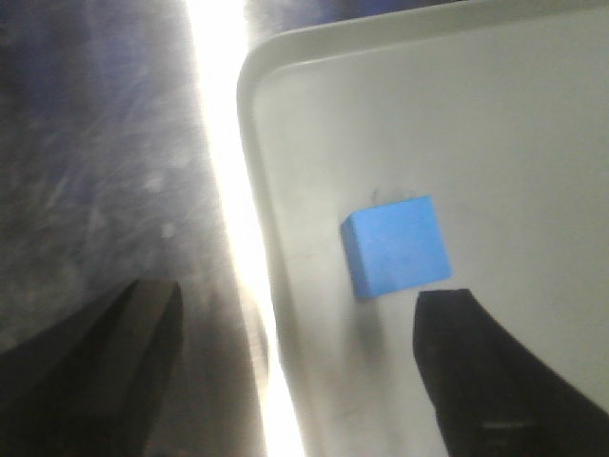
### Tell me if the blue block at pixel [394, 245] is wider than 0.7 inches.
Yes

